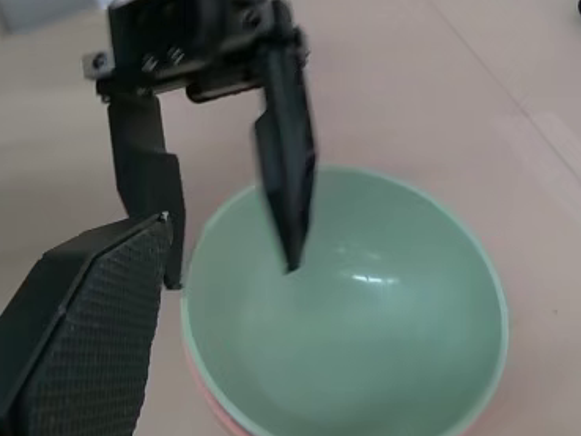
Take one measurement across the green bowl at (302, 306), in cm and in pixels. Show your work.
Real size ≈ 13.1 cm
Opposite edges: (189, 276), (503, 362)
Size in pixels = √((503 − 189)² + (362 − 276)²) = 326 px
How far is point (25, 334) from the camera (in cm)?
6.4
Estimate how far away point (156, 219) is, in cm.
10.1
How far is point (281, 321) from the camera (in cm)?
29.4
